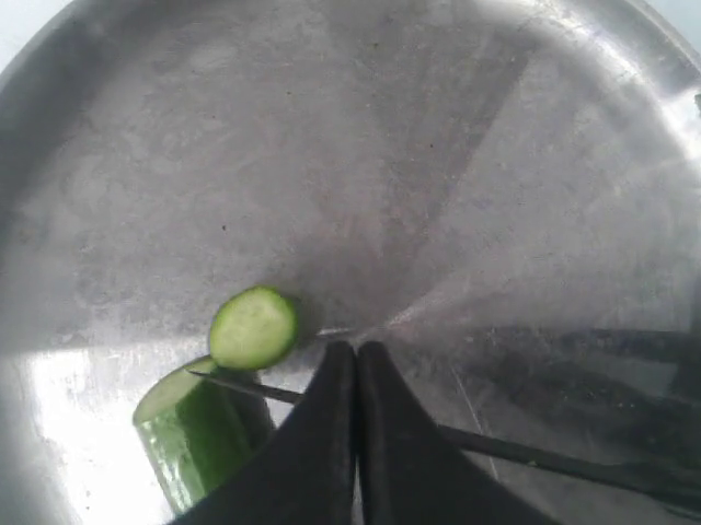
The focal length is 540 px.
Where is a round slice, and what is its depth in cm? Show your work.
Pixel: (244, 325)
Endpoints: (253, 288), (253, 369)
Apparent size = 369 - 288 = 81 px
True size ≈ 2.2 cm
Distance from the camera = focal length × true size / apparent size = 540 × 2.2 / 81 = 14.7 cm
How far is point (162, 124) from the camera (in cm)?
16.5
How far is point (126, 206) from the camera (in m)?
0.163
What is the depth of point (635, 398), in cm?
16.8
